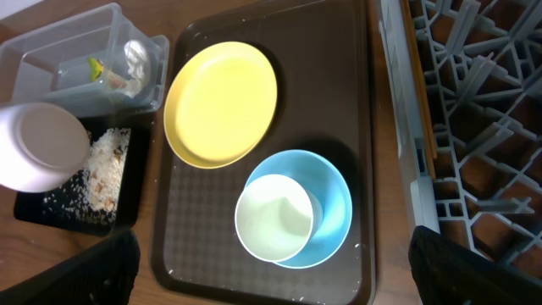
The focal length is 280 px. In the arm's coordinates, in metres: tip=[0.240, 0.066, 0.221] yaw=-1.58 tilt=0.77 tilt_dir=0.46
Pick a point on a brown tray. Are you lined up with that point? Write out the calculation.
Brown tray: at (307, 33)
Spot straight below the gripper: (348, 231)
Error right in the picture: about -0.042 m
Error up in the picture: about 0.253 m
Picture right, in the arm's axes = (cos(yaw), sin(yaw)) = (cos(-1.58), sin(-1.58)) = (-0.009, -1.000)
Picture up, in the arm's axes = (-sin(yaw), cos(yaw)) = (1.000, -0.009)
Move = error right * picture right + error up * picture up = -0.042 * (-0.009, -1.000) + 0.253 * (1.000, -0.009) = (0.253, 0.040) m
Target = tip + move = (0.240, 0.066) + (0.253, 0.040) = (0.493, 0.106) m
Distance to move = sqrt(0.253^2 + 0.040^2) = 0.256 m
Lined up (within 0.02 m)? 0.256 >= 0.02, so no
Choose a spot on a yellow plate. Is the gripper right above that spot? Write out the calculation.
Yellow plate: at (221, 101)
Spot straight below the gripper: (348, 231)
Error right in the picture: about -0.174 m
Error up in the picture: about 0.177 m
Picture right, in the arm's axes = (cos(yaw), sin(yaw)) = (cos(-1.58), sin(-1.58)) = (-0.009, -1.000)
Picture up, in the arm's axes = (-sin(yaw), cos(yaw)) = (1.000, -0.009)
Move = error right * picture right + error up * picture up = -0.174 * (-0.009, -1.000) + 0.177 * (1.000, -0.009) = (0.179, 0.172) m
Target = tip + move = (0.240, 0.066) + (0.179, 0.172) = (0.419, 0.238) m
Distance to move = sqrt(0.179^2 + 0.172^2) = 0.248 m
Lined up (within 0.02 m)? 0.248 >= 0.02, so no
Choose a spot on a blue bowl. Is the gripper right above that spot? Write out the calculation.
Blue bowl: at (300, 164)
Spot straight below the gripper: (348, 231)
Error right in the picture: about -0.051 m
Error up in the picture: about 0.072 m
Picture right, in the arm's axes = (cos(yaw), sin(yaw)) = (cos(-1.58), sin(-1.58)) = (-0.009, -1.000)
Picture up, in the arm's axes = (-sin(yaw), cos(yaw)) = (1.000, -0.009)
Move = error right * picture right + error up * picture up = -0.051 * (-0.009, -1.000) + 0.072 * (1.000, -0.009) = (0.072, 0.050) m
Target = tip + move = (0.240, 0.066) + (0.072, 0.050) = (0.312, 0.116) m
Distance to move = sqrt(0.072^2 + 0.050^2) = 0.088 m
Lined up (within 0.02 m)? 0.088 >= 0.02, so no
